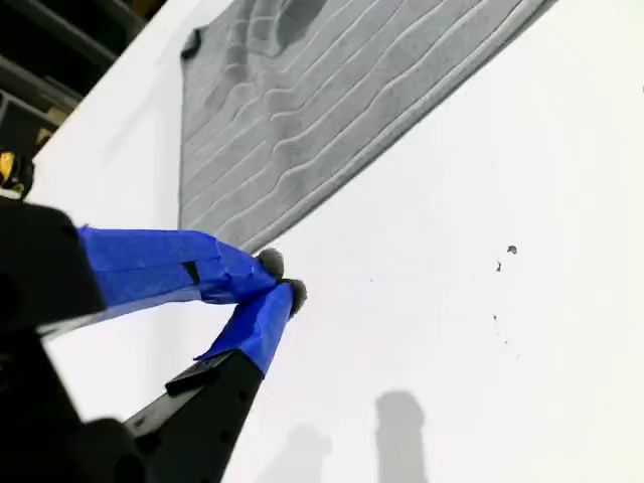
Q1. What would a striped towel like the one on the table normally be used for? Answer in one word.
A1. Drying

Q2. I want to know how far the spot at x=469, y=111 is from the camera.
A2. ~21.0cm

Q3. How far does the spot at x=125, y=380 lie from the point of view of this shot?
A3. ~31.7cm

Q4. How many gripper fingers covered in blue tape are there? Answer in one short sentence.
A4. There are two gripper fingers covered in blue tape.

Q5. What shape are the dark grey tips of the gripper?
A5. Rounded, like small knobs

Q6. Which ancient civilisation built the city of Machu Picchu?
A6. The Inca

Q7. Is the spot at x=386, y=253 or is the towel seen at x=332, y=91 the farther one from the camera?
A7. The towel seen at x=332, y=91

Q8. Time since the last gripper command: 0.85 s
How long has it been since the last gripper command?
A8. 0.85 s

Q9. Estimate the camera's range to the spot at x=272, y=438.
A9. ~22.1cm

